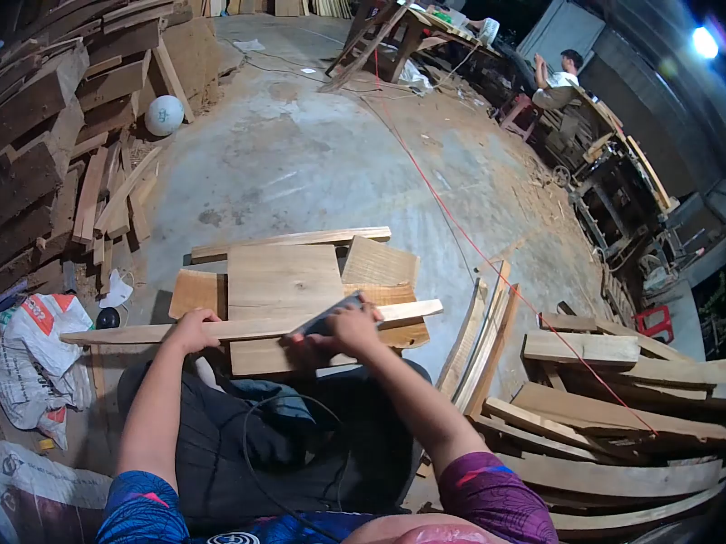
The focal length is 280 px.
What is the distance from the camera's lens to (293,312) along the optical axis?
64.4 cm

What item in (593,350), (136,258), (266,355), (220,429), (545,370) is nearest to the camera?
(220,429)

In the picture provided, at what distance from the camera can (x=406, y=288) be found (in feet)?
2.718

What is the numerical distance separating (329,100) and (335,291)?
1.238 meters

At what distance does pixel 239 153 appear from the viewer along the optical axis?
38.91 inches

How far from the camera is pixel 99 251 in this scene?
0.550 metres

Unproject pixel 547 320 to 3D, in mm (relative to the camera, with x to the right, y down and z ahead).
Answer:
(894, 228, 1129)

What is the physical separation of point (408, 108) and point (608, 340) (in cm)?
173.7

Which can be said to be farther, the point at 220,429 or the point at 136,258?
the point at 136,258

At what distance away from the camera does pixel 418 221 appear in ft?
3.672

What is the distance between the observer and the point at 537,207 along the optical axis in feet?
5.342

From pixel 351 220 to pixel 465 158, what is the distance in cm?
96.5

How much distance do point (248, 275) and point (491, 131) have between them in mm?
2237

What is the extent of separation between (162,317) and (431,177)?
49.19 inches

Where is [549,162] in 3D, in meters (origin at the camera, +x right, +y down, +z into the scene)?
(2.049, -1.197, 2.394)

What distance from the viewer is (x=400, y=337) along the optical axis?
0.749 m

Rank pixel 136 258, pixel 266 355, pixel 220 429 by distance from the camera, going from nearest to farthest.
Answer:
1. pixel 220 429
2. pixel 266 355
3. pixel 136 258

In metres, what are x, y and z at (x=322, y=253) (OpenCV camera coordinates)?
(-0.107, -0.050, 0.733)

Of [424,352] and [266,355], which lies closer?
[266,355]

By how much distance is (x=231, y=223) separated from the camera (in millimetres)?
827

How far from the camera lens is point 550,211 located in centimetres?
167.5

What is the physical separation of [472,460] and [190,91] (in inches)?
60.52

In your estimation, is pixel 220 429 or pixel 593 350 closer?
pixel 220 429
